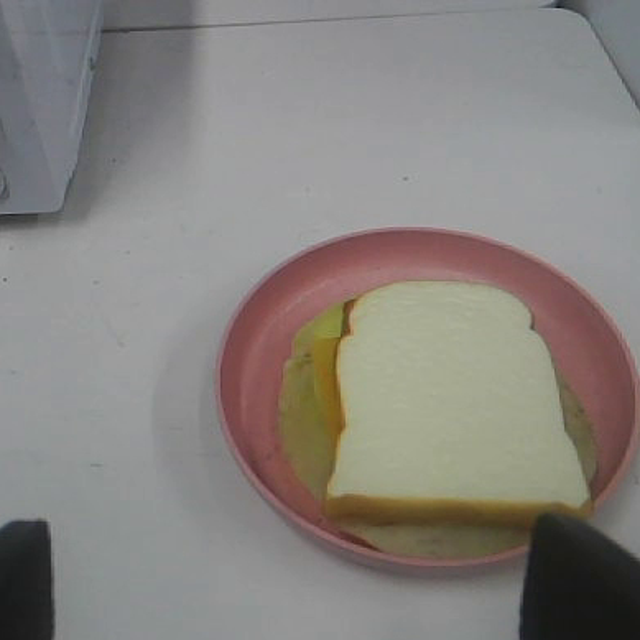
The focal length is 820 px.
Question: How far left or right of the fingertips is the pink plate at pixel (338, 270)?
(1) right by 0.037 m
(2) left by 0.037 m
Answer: 1

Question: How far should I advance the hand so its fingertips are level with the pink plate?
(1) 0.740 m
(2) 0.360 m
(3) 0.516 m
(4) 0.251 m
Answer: 2

